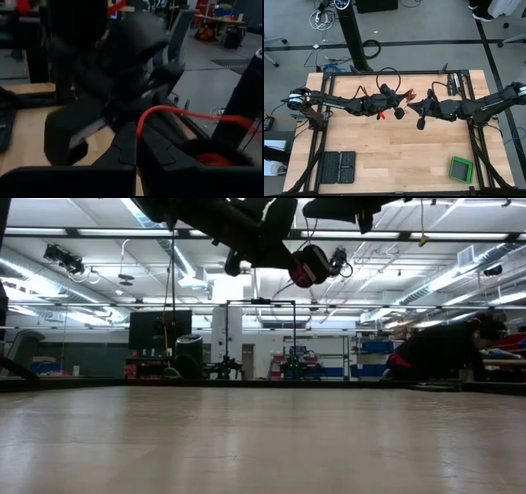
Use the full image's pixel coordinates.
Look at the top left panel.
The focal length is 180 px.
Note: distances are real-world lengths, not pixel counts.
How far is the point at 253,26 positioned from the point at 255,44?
80.2 cm

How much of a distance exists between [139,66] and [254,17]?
6.036 m

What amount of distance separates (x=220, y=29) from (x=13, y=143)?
645.1cm

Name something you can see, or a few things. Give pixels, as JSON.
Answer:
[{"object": "red strand", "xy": [182, 113]}]

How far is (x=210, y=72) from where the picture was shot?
3.661 m

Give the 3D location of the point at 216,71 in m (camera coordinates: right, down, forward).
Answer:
(1.749, -0.556, 3.766)

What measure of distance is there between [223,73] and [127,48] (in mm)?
4029

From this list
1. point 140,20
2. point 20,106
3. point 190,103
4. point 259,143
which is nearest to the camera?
point 140,20

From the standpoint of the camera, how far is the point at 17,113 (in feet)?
1.729

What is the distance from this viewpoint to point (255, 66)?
2.731 ft

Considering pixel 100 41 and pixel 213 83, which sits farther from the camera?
pixel 213 83

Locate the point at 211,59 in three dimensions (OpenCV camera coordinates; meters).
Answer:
(1.970, -0.947, 4.497)

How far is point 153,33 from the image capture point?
0.162 meters

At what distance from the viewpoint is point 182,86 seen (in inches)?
115.28

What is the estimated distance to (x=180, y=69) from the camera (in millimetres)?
237

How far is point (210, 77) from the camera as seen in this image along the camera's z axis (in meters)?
3.445

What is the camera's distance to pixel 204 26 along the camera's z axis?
227.70 inches

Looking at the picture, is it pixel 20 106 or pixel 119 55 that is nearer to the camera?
pixel 119 55
